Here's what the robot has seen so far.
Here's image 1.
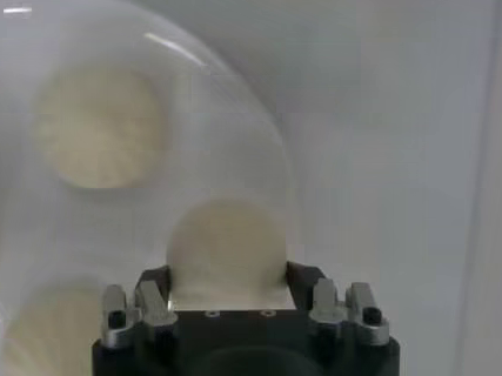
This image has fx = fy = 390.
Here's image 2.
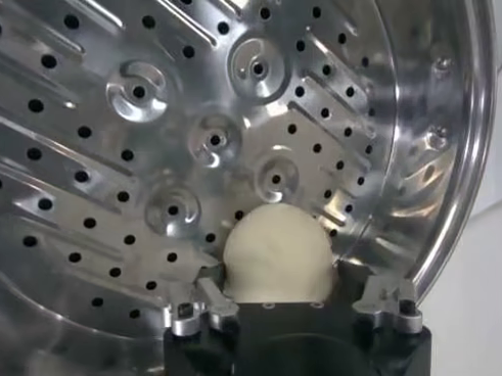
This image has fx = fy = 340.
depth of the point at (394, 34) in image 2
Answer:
Somewhere near 23.0 centimeters.
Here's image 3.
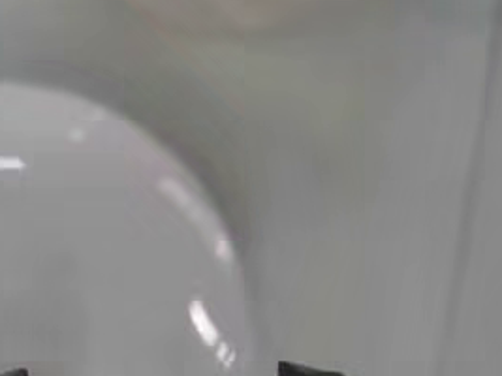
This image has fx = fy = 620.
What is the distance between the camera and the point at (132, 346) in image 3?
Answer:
Around 38.6 centimeters.
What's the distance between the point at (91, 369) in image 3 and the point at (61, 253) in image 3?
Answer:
7.7 centimeters or so.
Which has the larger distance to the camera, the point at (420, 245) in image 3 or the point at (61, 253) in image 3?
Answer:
The point at (420, 245) in image 3 is further away.
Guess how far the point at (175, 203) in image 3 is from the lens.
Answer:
Around 39.2 centimeters.
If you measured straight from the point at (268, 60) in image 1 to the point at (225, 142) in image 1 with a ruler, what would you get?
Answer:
8.0 centimeters
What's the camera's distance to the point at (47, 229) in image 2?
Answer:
Roughly 19.7 centimeters from the viewpoint.
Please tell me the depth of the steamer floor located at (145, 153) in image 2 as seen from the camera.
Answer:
Maybe 20.3 centimeters.
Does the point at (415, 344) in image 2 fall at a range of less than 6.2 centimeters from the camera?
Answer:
No.
